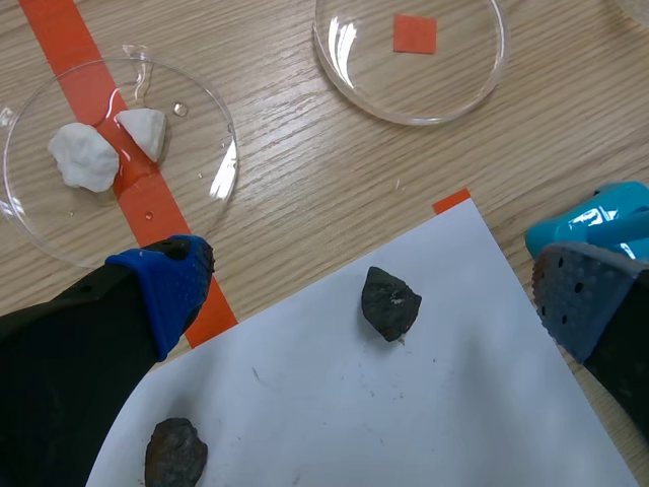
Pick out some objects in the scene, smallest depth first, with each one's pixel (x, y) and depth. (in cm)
- dark rock: [175, 456], 13.3 cm
- white rock: [83, 157], 14.9 cm
- dark rock: [388, 304], 15.3 cm
- white rock: [147, 127], 15.6 cm
- white paper sheet: [302, 392], 15.8 cm
- turquoise plastic object: [616, 218], 16.0 cm
- orange tape: [145, 200], 16.2 cm
- clear petri dish: [198, 161], 16.8 cm
- orange tape: [463, 195], 18.2 cm
- clear petri dish: [353, 39], 18.7 cm
- orange tape: [414, 35], 19.2 cm

